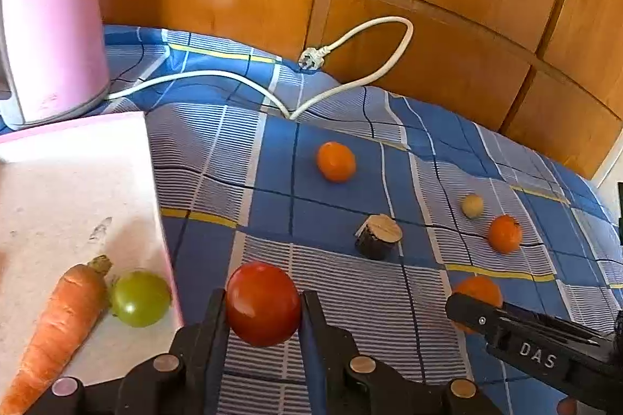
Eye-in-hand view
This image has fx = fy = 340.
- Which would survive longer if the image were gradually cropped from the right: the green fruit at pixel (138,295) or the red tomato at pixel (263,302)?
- the green fruit
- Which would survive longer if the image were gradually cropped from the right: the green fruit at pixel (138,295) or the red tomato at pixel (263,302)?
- the green fruit
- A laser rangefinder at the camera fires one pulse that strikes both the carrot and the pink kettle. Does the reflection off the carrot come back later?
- no
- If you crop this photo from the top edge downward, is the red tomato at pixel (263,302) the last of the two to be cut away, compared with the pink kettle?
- yes
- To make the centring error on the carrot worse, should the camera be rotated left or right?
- right
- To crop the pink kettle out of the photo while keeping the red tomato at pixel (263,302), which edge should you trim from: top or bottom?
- top
